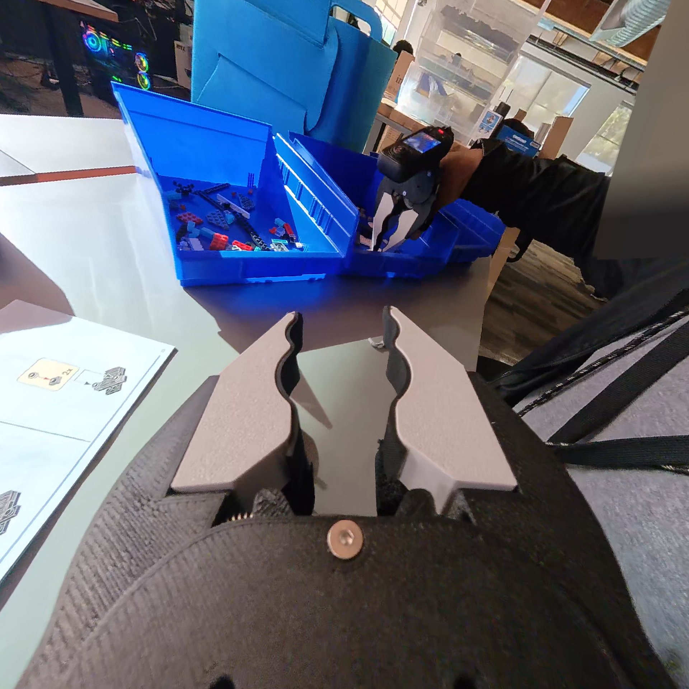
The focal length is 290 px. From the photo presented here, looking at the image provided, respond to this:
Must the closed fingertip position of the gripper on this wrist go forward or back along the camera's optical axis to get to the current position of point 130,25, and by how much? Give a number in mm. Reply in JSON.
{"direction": "forward", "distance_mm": 2135}

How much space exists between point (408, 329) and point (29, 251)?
372 mm

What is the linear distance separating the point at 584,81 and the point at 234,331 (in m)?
7.573

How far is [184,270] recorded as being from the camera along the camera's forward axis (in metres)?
0.282

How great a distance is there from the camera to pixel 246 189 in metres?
0.522

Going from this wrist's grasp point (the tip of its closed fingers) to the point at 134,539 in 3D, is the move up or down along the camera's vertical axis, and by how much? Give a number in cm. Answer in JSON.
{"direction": "down", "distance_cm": 5.3}

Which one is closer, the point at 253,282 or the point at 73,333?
the point at 73,333

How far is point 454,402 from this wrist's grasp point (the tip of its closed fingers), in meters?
0.083

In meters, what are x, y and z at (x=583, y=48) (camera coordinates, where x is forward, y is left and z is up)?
(4.772, -3.948, 4.884)

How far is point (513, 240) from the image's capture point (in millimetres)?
1765

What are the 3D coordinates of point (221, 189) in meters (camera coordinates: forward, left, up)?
(0.484, 0.206, 0.260)

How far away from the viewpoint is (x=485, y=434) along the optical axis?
73mm

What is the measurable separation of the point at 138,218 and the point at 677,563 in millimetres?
582

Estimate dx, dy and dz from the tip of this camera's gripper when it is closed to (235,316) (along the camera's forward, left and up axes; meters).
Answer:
(0.163, 0.120, 0.015)

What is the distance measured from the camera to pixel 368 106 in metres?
0.613

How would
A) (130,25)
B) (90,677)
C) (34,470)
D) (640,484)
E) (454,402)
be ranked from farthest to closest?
(130,25)
(640,484)
(34,470)
(454,402)
(90,677)

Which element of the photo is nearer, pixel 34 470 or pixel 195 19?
pixel 34 470

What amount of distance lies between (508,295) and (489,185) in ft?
9.270

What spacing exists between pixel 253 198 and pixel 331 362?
36.3 centimetres

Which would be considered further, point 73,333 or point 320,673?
point 73,333

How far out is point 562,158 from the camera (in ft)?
1.429

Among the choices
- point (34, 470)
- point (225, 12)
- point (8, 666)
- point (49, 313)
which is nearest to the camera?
point (8, 666)

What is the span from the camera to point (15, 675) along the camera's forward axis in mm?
128

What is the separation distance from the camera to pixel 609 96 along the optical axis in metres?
4.832

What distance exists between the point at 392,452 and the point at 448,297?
1.658ft

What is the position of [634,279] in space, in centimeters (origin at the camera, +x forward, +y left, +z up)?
(36.7, -36.8, 8.2)

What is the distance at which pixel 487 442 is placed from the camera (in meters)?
0.071
